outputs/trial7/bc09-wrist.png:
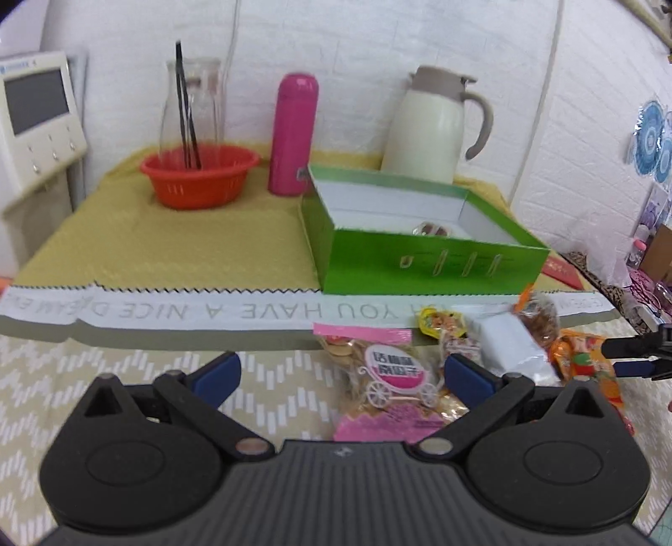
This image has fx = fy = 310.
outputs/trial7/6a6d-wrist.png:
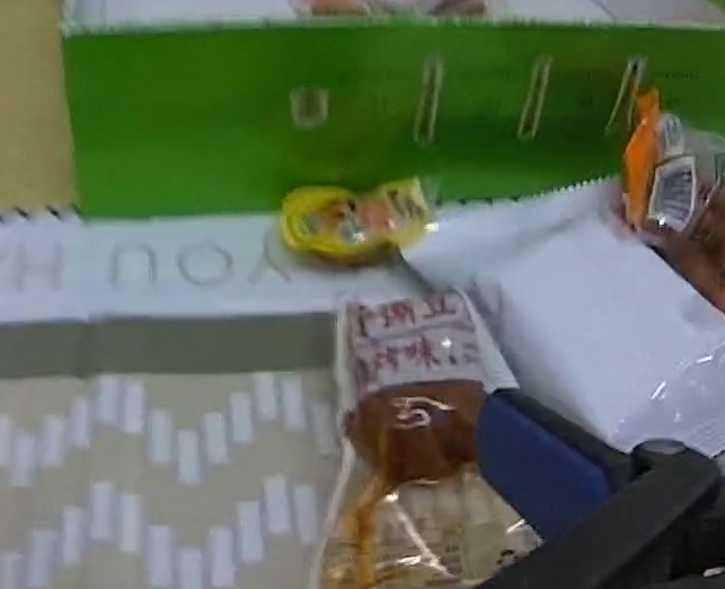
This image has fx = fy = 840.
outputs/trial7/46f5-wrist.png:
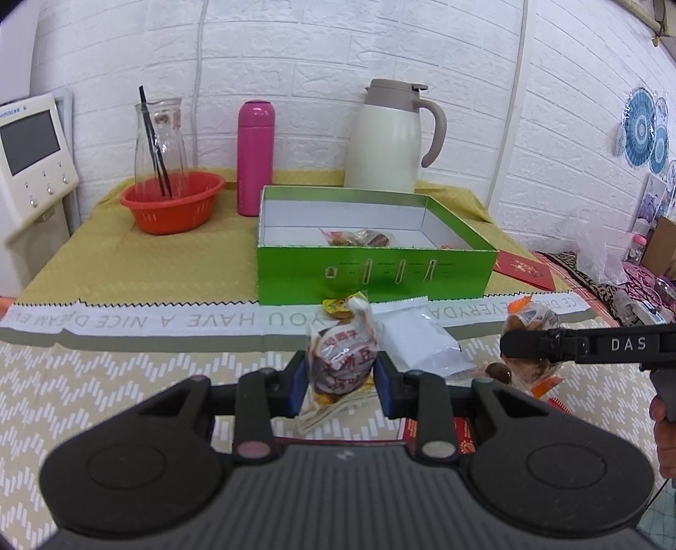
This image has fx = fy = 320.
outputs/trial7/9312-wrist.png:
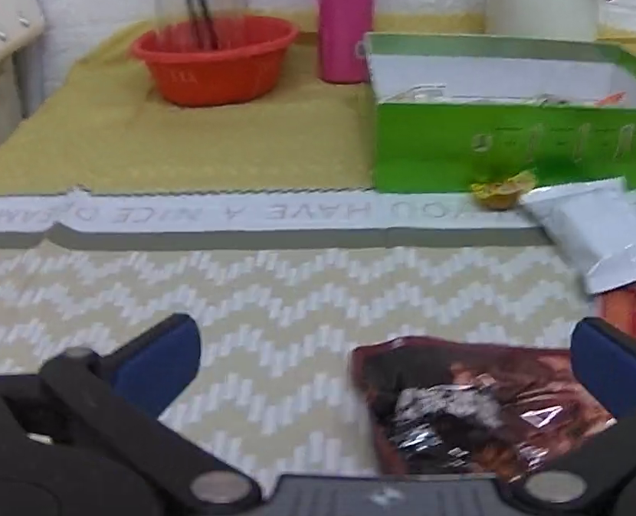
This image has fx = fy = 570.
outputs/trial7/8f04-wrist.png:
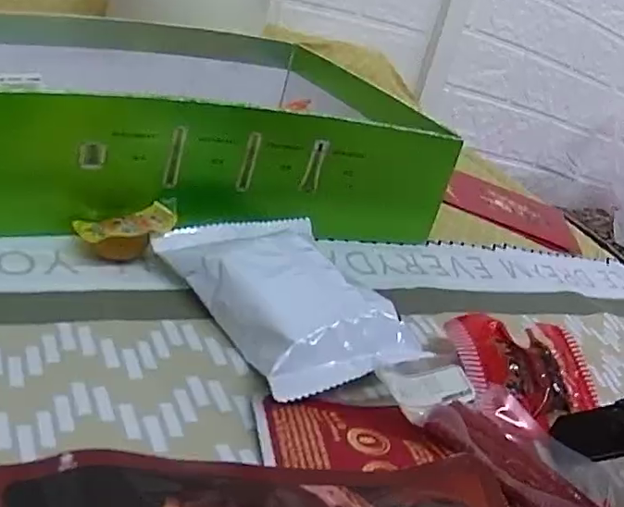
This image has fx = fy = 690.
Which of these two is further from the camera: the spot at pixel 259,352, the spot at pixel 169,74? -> spot at pixel 169,74
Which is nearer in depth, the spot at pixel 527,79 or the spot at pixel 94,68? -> spot at pixel 94,68
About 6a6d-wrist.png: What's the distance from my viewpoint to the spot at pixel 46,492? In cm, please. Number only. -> 18.3
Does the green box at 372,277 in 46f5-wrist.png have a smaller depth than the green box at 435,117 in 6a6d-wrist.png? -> no
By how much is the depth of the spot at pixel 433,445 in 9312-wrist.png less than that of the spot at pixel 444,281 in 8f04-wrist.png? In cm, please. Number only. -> 16.3
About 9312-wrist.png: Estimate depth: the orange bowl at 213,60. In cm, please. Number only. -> 49.0
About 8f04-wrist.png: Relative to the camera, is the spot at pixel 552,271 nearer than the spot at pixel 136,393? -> no
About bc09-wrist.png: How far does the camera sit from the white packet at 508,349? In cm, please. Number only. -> 22.7
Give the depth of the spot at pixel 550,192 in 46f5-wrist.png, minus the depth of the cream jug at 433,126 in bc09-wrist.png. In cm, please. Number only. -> 28.6
